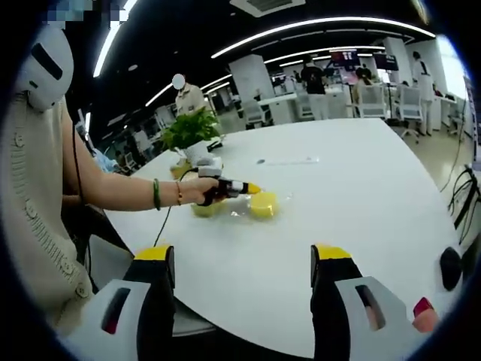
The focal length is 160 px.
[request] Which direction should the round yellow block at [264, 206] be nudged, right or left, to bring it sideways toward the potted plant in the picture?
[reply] Left
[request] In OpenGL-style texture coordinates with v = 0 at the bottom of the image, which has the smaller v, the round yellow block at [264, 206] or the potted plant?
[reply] The round yellow block
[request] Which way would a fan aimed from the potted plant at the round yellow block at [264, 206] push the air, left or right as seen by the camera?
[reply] Right
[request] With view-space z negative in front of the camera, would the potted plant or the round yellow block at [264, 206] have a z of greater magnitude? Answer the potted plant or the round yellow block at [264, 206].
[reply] The potted plant
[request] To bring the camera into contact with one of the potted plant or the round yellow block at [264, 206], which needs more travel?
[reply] The potted plant
